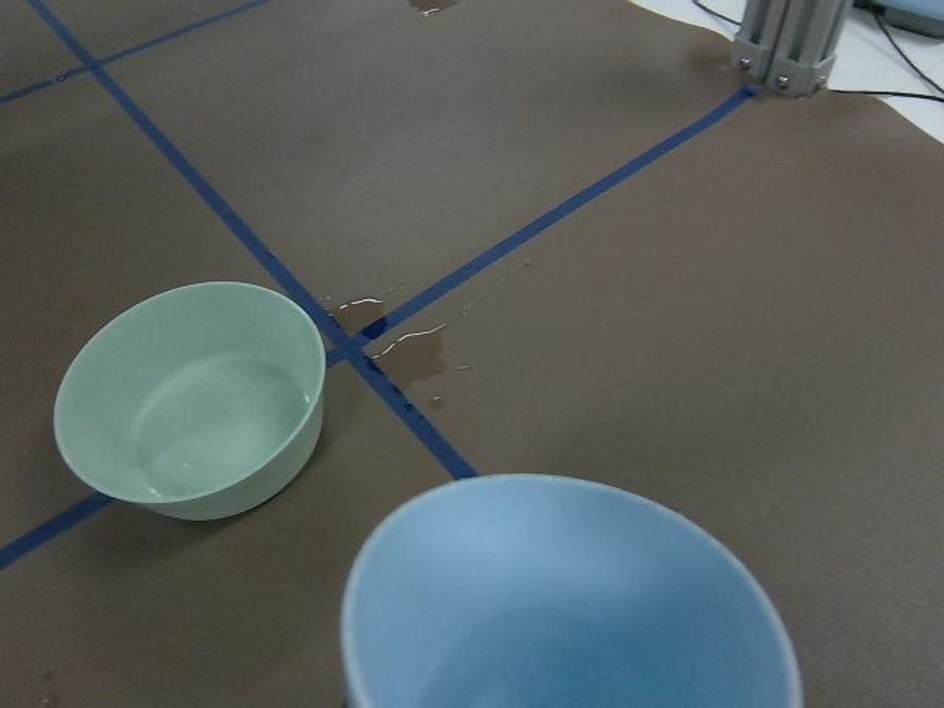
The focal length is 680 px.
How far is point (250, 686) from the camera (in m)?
0.267
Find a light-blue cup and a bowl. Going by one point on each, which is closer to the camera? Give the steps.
Light-blue cup: at (568, 596), depth: about 20.6 cm
Bowl: at (192, 401), depth: about 35.0 cm
Compare the depths: 20.6 < 35.0
Answer: light-blue cup
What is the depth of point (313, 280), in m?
0.408
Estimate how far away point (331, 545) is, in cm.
30.0
